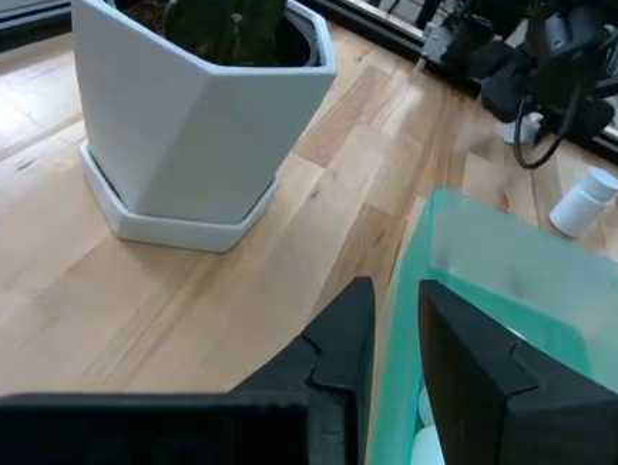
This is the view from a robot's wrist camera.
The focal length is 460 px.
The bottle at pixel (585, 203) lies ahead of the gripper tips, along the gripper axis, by 14 inches.
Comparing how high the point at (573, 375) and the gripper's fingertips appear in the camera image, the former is lower.
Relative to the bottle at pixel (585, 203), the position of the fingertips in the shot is lower.
